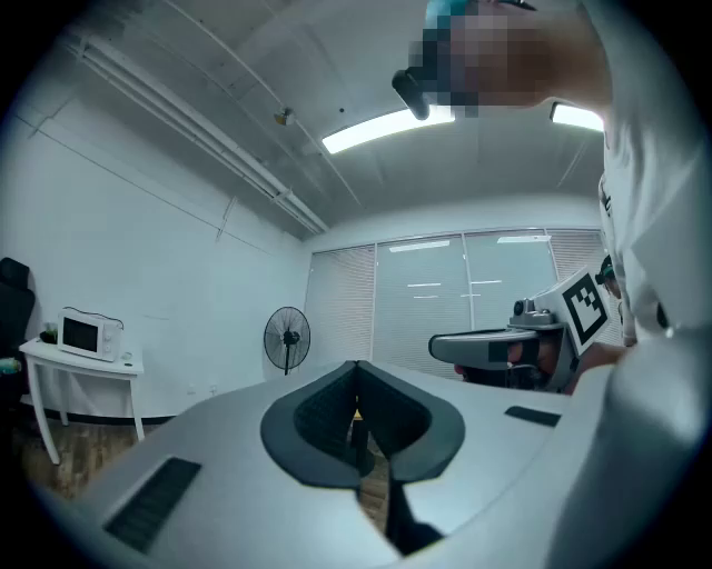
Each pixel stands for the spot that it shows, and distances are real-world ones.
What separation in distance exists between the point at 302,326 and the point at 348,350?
712mm

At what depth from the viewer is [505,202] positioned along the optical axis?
178.5 cm

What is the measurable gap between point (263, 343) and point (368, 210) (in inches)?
103.57

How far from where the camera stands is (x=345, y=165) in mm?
2500

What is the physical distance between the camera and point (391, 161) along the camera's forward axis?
241.7 centimetres

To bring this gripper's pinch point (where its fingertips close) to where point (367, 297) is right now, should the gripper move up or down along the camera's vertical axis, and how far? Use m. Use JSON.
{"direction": "down", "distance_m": 0.153}

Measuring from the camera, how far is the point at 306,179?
2664 millimetres

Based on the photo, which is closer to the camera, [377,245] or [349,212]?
[377,245]

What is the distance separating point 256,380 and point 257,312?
0.980 meters

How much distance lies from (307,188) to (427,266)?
2524 mm

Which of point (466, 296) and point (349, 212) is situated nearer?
point (466, 296)

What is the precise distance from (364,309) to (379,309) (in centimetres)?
21.3

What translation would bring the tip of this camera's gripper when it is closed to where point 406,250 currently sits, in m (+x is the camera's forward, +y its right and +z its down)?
(2.082, 0.659, -0.477)

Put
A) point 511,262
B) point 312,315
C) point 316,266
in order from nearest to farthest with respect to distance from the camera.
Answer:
point 511,262, point 312,315, point 316,266

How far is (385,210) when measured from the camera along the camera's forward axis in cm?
251.5

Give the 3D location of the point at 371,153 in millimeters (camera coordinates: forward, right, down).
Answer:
(1994, 193, -1778)

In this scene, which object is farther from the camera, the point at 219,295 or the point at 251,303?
the point at 251,303

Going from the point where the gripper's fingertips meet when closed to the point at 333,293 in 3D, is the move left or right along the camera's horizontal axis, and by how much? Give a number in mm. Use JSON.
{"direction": "left", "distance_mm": 361}

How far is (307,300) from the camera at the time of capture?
8.610 feet

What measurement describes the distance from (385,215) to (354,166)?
103.6 centimetres

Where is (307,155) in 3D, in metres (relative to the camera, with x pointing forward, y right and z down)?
(2.238, -0.784, -2.019)

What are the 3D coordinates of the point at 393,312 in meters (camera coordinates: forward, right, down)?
(2.040, 0.450, 0.386)

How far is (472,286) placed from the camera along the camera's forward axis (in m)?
1.737

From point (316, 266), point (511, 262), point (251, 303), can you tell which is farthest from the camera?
point (316, 266)

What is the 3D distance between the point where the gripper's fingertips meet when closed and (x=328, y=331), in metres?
2.346

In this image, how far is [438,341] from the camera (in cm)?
14.3

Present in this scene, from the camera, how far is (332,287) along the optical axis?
2502 millimetres
